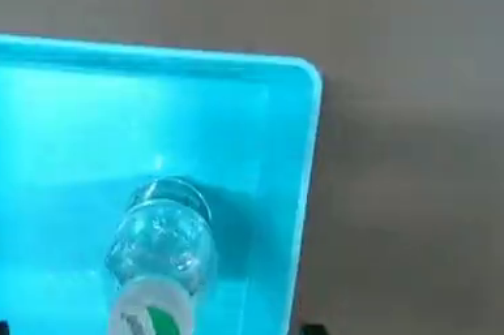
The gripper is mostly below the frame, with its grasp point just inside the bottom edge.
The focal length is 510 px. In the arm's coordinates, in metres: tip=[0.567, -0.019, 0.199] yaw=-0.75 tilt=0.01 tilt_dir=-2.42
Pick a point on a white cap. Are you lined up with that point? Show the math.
White cap: at (150, 318)
Going straight down, the gripper lands at: (162, 299)
Error right in the image ~ -0.004 m
Error up in the image ~ -0.006 m
Image right, in the arm's axes = (cos(yaw), sin(yaw)) = (cos(-0.75), sin(-0.75)) = (0.732, -0.682)
Image up, in the arm's axes = (-sin(yaw), cos(yaw)) = (0.682, 0.732)
Move = error right * image right + error up * image up = -0.004 * (0.732, -0.682) + (-0.006) * (0.682, 0.732) = (-0.007, -0.002) m
Goal = tip + move = (0.567, -0.019) + (-0.007, -0.002) = (0.560, -0.021) m
Length of the move = sqrt((-0.007)**2 + (-0.002)**2) = 0.007 m
Lined up (within 0.02 m)? 0.007 < 0.02, so yes
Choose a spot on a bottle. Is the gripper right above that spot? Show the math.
Bottle: at (162, 253)
Going straight down, the gripper lands at: (162, 299)
Error right in the image ~ -0.003 m
Error up in the image ~ 0.002 m
Image right, in the arm's axes = (cos(yaw), sin(yaw)) = (cos(-0.75), sin(-0.75)) = (0.732, -0.682)
Image up, in the arm's axes = (-sin(yaw), cos(yaw)) = (0.682, 0.732)
Move = error right * image right + error up * image up = -0.003 * (0.732, -0.682) + 0.002 * (0.682, 0.732) = (-0.001, 0.004) m
Goal = tip + move = (0.567, -0.019) + (-0.001, 0.004) = (0.566, -0.015) m
Length of the move = sqrt((-0.001)**2 + 0.004**2) = 0.004 m
Lined up (within 0.02 m)? 0.004 < 0.02, so yes
